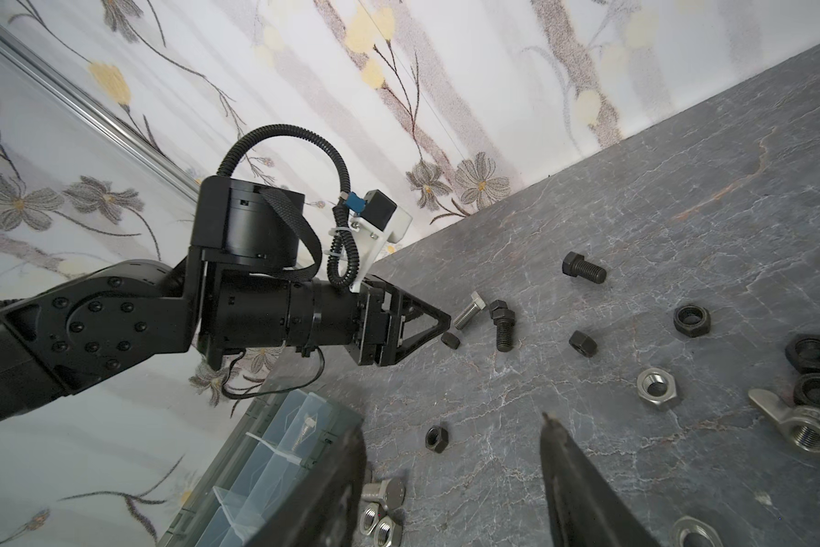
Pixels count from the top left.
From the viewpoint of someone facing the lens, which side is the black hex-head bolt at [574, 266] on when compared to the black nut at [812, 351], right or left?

right

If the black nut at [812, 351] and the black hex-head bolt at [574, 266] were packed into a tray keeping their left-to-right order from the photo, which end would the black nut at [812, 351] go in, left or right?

right

